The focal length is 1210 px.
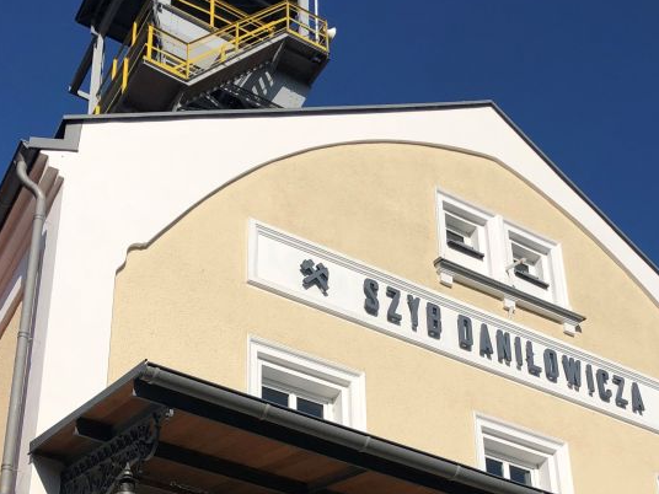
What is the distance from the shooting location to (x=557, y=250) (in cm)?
1429

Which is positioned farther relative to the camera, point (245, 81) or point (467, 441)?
point (245, 81)

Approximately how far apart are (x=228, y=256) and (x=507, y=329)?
3458mm

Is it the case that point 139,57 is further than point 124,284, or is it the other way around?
point 139,57

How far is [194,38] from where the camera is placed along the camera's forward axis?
63.0 feet

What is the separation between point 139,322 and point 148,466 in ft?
4.78

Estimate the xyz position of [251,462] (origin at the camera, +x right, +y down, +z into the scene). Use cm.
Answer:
(-55, 153, 856)

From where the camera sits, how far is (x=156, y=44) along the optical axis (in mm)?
18694

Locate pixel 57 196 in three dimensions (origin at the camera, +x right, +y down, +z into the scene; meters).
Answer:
(-2.26, -0.42, 10.06)

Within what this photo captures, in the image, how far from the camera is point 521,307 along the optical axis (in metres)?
13.1

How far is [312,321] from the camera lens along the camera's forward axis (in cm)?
1095

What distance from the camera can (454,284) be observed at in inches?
494

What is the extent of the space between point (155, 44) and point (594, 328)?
862 centimetres

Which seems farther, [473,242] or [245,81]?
[245,81]

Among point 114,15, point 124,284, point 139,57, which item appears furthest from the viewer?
point 114,15

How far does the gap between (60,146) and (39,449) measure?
2821 millimetres

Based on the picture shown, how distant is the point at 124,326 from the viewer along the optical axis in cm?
966

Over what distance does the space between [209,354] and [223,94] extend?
936cm

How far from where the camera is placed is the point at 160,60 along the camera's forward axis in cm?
1821

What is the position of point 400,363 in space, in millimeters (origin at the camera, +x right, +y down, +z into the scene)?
(665, 1093, 11345)

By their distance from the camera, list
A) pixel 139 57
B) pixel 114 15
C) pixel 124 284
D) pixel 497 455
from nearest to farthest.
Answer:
pixel 124 284 < pixel 497 455 < pixel 139 57 < pixel 114 15

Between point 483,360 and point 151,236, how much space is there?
12.4ft

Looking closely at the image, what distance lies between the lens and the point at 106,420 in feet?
26.7
